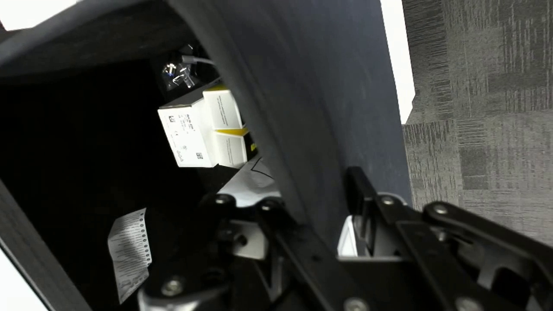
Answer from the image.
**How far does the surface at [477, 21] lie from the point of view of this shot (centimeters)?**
About 109.1 cm

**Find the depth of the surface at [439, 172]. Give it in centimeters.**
About 139.4 cm

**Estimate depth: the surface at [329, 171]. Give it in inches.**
About 5.9 in

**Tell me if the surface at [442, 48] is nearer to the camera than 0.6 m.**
No

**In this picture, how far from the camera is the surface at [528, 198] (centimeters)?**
About 126.6 cm

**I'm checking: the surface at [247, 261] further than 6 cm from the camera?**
Yes

